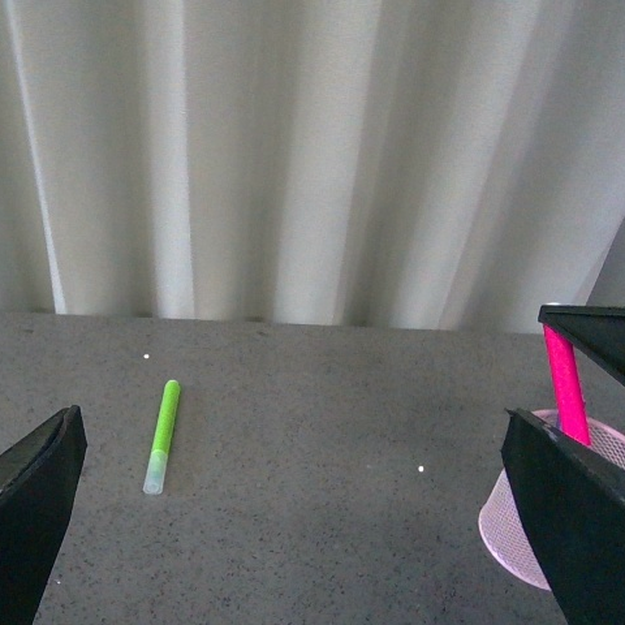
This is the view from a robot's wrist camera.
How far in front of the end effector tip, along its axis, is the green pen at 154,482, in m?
0.230m
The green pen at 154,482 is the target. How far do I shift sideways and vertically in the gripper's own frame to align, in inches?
3.2in to the left, then 10.4in down
